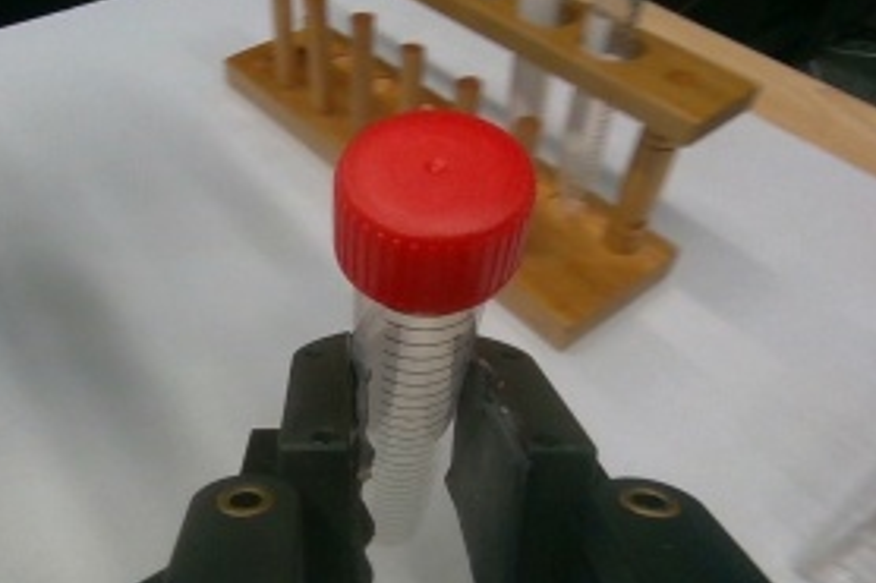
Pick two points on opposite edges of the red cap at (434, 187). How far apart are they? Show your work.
True span ≈ 1.8 cm
Endpoints: (434, 111), (434, 313)
Apparent span = 313 − 111 = 202 px
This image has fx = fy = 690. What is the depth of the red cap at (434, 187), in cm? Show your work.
Depth = focal length × true span / apparent span = 690 × 1.8 / 202 = 6.1 cm
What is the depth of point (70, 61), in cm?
39.7
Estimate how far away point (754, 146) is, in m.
0.337
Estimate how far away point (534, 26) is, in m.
0.241
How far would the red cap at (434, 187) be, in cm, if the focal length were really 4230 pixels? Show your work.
Depth = focal length × true span / apparent span = 4230 × 1.8 / 202 = 37.7 cm
